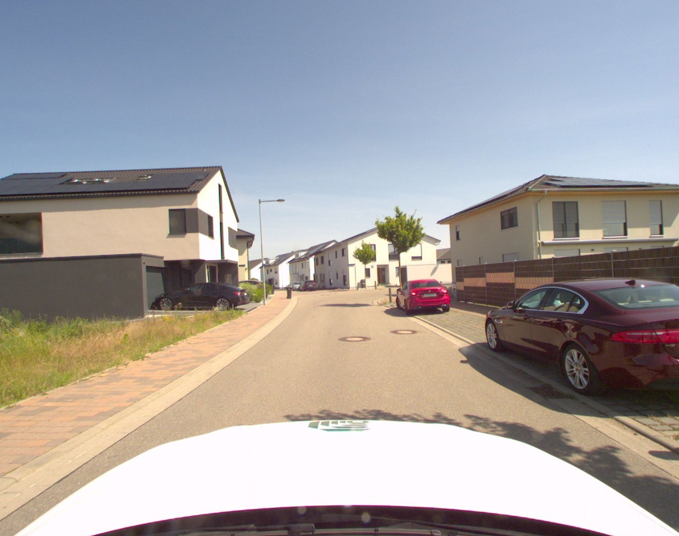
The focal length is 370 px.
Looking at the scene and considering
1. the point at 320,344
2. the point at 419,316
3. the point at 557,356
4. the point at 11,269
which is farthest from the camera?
the point at 11,269

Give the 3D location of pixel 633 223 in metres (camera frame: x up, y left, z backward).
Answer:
(2.55, -17.29, -22.28)

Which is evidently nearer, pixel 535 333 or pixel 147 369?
pixel 535 333

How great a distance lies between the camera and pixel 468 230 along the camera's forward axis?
92.5 feet

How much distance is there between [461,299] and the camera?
19.7 meters

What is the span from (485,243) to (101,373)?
24.6 metres

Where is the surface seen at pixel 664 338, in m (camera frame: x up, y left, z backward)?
(-0.78, -3.59, -4.14)

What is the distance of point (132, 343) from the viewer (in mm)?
8555

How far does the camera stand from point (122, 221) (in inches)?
794

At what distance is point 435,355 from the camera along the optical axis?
7421 mm

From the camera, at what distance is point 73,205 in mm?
20073

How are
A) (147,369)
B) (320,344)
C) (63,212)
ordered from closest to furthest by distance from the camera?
(147,369) < (320,344) < (63,212)

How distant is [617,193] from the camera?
22.1m

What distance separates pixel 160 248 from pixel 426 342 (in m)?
16.6

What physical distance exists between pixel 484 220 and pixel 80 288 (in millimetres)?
24368

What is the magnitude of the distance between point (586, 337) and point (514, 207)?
66.6 feet

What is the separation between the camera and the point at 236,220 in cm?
2989

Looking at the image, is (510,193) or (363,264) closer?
(510,193)

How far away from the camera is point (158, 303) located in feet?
59.8

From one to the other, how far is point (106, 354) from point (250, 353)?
287 centimetres

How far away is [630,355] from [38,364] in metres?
8.67

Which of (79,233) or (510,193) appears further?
(510,193)

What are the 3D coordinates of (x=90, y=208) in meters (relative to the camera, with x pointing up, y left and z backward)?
(3.16, 13.54, -20.10)
